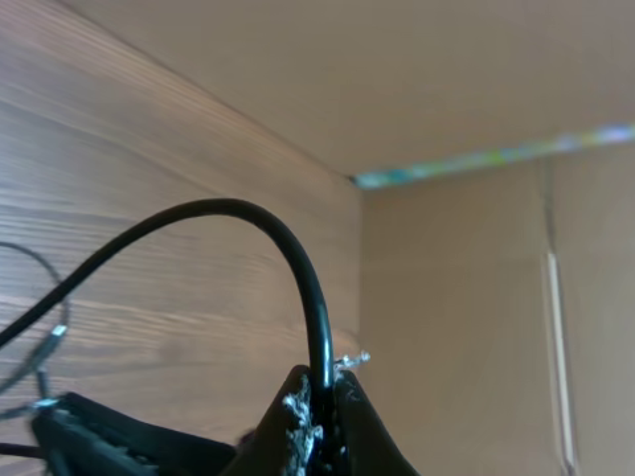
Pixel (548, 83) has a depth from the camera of 68.4 cm.
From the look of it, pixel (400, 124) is 83.5 cm from the camera.
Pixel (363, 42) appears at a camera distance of 61.8 cm.
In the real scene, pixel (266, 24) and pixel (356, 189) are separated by 58.7 cm, point to point.
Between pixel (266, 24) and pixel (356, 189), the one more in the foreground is pixel (266, 24).
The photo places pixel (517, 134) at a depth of 84.4 cm.
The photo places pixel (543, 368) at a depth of 81.2 cm.
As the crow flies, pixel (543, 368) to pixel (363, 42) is 67.8 cm.
